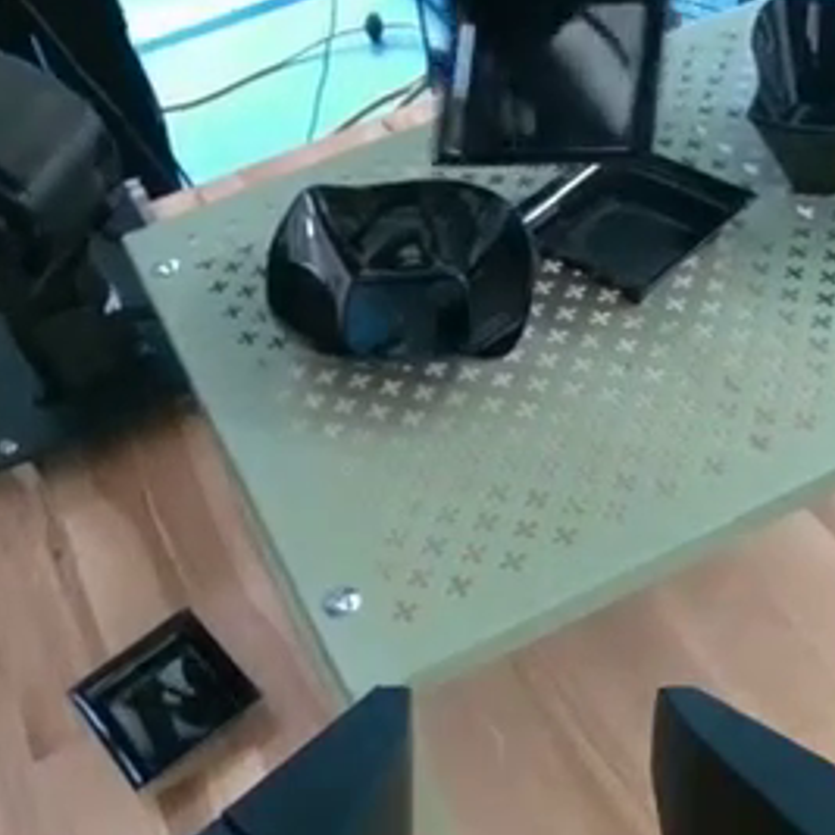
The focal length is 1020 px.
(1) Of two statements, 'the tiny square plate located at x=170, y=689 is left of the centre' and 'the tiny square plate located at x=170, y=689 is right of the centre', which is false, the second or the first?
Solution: The second.
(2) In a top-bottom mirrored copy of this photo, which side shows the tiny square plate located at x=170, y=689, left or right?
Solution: Left.
